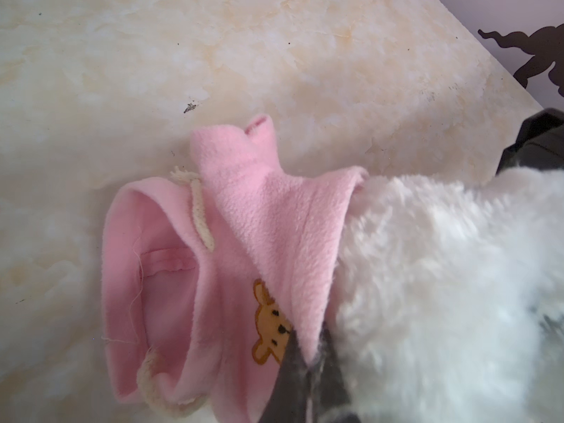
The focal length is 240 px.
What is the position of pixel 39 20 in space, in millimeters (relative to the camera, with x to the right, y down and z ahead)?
(-212, -157, 226)

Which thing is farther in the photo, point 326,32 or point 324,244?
point 326,32

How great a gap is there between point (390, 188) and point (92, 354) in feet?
0.621

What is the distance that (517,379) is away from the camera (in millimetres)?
62

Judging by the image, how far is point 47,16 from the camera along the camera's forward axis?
22.9 centimetres

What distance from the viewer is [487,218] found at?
71mm

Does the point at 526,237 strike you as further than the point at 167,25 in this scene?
No

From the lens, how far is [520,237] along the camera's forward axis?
0.224ft

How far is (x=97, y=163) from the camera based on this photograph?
0.195 meters

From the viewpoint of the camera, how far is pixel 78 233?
0.177 meters

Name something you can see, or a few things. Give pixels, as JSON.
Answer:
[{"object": "small pink hoodie", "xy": [221, 256]}]

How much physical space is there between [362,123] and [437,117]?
0.133 m

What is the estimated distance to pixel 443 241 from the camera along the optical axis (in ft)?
0.222

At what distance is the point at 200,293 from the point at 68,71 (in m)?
0.223

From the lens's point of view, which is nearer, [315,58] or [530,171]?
[530,171]

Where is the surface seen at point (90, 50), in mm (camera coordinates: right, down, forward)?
(-170, -135, 226)

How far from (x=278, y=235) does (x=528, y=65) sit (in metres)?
0.689

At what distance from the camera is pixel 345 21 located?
33.8 cm
